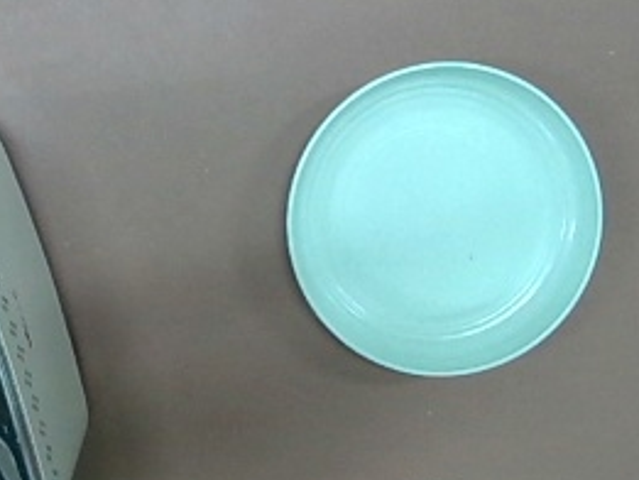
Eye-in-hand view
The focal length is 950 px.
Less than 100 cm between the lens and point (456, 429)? Yep.
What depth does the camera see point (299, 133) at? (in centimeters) Roughly 61.0 cm from the viewpoint.
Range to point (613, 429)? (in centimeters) Close to 67.3 cm.
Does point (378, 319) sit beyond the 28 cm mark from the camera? Yep.
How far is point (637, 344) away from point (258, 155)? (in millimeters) They're about 281 mm apart.
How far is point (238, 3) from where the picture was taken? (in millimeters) The camera is 589 mm from point (238, 3).
